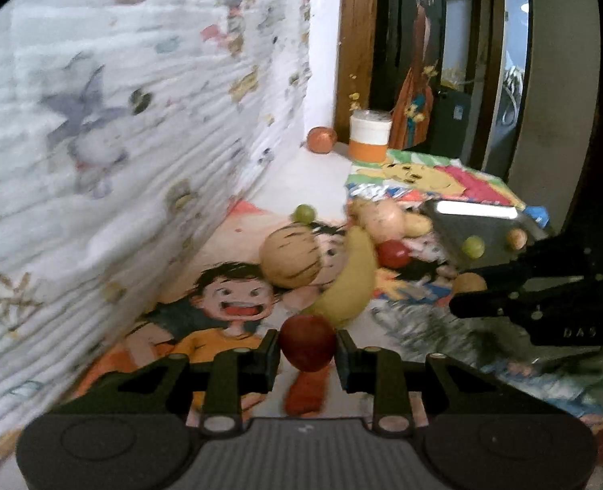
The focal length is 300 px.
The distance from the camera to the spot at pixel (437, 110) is 1.40 meters.
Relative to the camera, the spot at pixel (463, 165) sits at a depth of 2.28 meters.
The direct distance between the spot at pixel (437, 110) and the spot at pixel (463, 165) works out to 1.12 meters.
